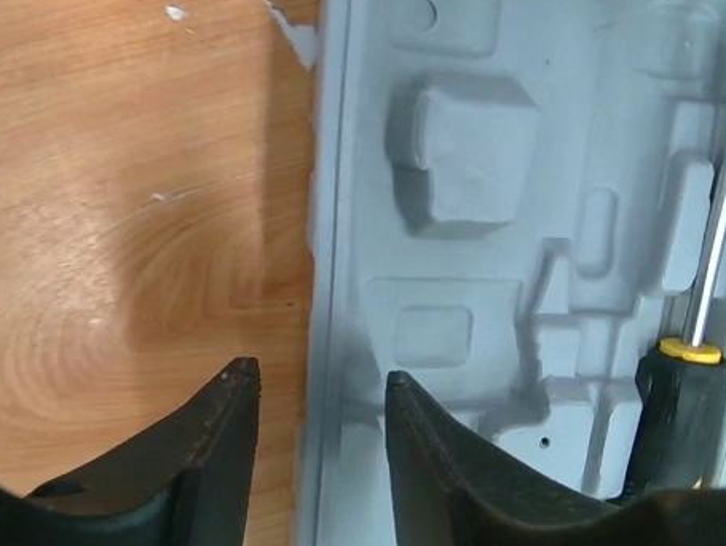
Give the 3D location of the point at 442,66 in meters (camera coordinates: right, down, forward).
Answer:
(0.018, -0.047, 0.146)

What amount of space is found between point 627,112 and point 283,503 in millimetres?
135

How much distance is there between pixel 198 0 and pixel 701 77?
0.402 feet

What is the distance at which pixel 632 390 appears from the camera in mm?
167

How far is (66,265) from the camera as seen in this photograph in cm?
13.9

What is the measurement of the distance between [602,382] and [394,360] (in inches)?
2.24

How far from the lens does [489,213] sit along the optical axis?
0.145 meters

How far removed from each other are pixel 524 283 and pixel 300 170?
0.206ft

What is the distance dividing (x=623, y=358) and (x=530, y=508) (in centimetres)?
11.0

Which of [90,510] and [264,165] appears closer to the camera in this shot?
[90,510]

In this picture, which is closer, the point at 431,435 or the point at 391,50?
the point at 431,435

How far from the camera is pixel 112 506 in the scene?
0.206 feet

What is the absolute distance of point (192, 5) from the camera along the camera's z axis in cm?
13.5

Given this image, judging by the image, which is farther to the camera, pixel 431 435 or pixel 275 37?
pixel 275 37

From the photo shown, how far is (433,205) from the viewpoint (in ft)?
0.465

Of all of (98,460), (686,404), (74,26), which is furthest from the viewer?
(686,404)

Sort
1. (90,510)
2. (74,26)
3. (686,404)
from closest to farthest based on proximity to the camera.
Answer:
(90,510)
(74,26)
(686,404)

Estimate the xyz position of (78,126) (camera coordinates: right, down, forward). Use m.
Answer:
(-0.062, -0.032, 0.134)

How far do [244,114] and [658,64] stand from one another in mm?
103

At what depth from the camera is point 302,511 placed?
0.487 feet

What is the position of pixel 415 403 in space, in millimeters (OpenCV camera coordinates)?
(10, 24, 116)

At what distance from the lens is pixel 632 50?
15.8 cm

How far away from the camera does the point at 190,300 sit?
0.148 m
